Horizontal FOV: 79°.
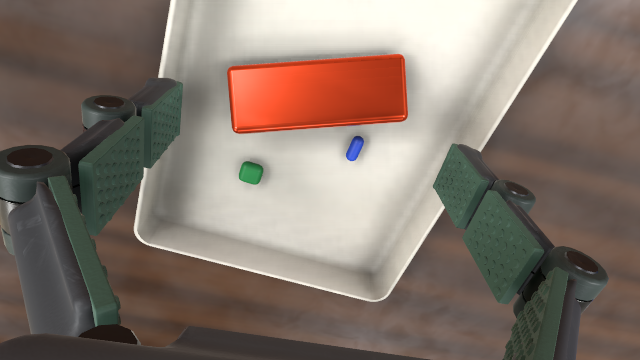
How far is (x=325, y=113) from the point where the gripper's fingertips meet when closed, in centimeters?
5.1

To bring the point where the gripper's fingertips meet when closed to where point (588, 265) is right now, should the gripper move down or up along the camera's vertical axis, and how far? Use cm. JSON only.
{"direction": "down", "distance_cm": 4.0}

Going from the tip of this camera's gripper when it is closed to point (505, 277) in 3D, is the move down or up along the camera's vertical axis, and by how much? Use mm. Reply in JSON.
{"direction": "down", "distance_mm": 47}

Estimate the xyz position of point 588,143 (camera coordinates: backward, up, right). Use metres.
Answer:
(-0.261, 0.024, 0.180)

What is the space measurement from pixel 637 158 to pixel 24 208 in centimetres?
33.7

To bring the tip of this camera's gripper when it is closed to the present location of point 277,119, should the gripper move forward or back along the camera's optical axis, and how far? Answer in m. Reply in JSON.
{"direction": "forward", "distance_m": 0.046}

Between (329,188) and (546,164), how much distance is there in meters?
0.15

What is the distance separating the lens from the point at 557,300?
9.7cm

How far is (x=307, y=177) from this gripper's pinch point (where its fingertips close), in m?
0.10

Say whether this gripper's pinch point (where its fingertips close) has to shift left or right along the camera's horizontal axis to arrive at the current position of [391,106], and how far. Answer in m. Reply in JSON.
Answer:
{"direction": "right", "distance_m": 0.041}

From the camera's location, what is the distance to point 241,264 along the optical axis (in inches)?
10.46

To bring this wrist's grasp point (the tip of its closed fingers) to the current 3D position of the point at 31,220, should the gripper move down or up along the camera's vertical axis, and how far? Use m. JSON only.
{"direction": "down", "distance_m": 0.024}

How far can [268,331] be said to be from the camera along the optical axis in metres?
0.35

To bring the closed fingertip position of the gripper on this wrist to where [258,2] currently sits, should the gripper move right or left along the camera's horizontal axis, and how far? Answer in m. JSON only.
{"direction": "left", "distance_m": 0.032}

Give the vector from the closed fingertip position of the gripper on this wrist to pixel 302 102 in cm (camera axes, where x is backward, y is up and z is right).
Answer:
(-4.5, 2.8, -0.9)

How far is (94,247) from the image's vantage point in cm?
7.6

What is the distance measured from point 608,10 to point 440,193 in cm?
15.2

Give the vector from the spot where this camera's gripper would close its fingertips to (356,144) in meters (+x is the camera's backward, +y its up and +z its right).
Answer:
(-0.075, 0.007, 0.024)

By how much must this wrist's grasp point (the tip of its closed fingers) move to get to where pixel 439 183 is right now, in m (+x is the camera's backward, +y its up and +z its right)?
(-0.014, -0.017, 0.057)

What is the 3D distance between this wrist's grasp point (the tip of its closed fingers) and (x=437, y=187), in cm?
6.1
